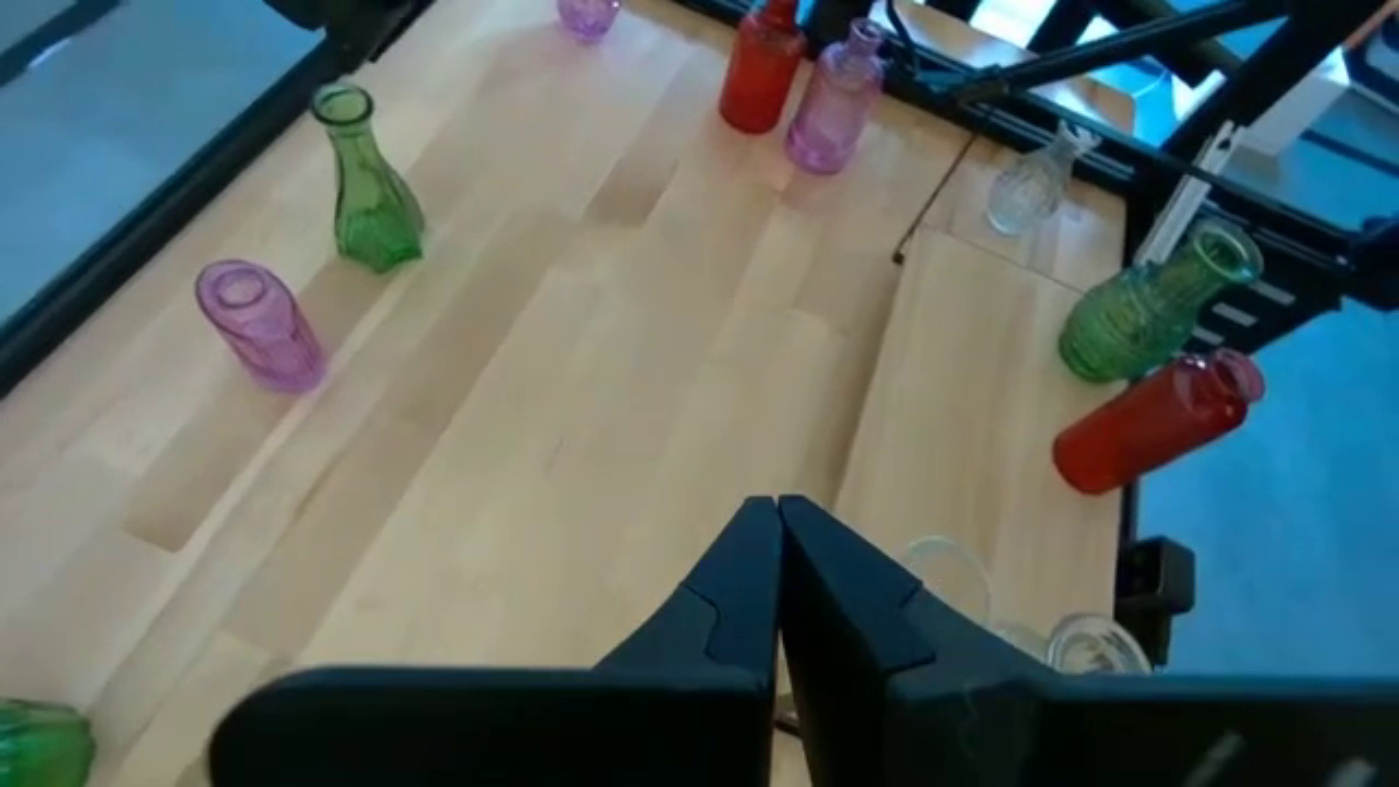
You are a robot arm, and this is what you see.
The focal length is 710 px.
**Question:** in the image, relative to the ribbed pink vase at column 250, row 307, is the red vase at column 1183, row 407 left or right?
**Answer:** right

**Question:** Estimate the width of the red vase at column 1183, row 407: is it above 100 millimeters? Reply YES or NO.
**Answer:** NO

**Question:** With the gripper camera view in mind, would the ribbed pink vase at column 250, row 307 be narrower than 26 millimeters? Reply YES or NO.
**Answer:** NO

